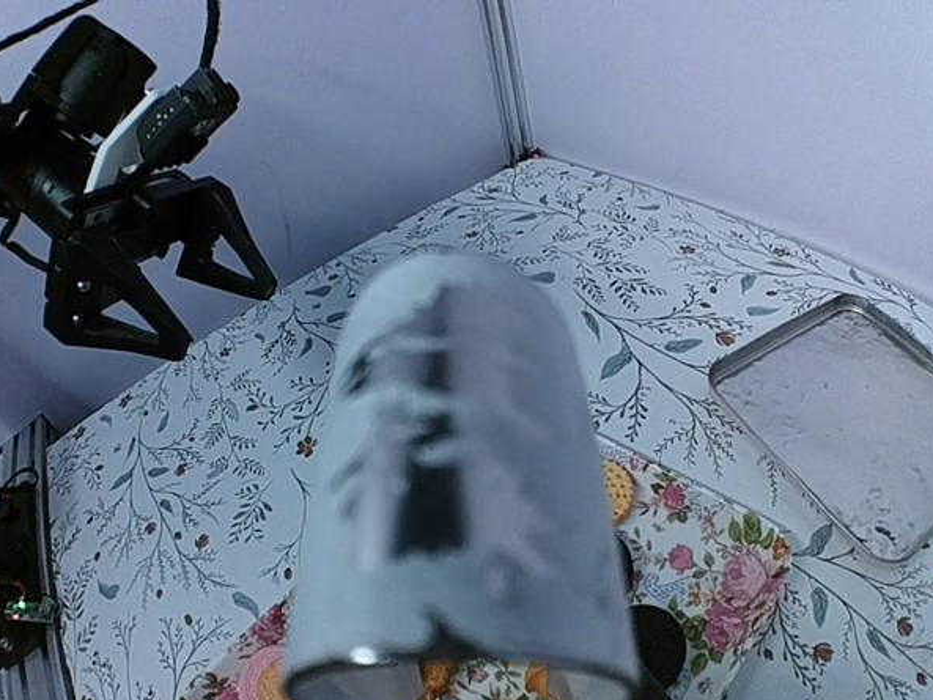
1. If the robot turns its camera a little to the right, does the shallow metal tin at 785,337 move toward the middle of the view?
yes
2. If this photo were placed immediately to the left of another photo, would the shallow metal tin at 785,337 be closer to the join than to this photo's outer edge?
yes
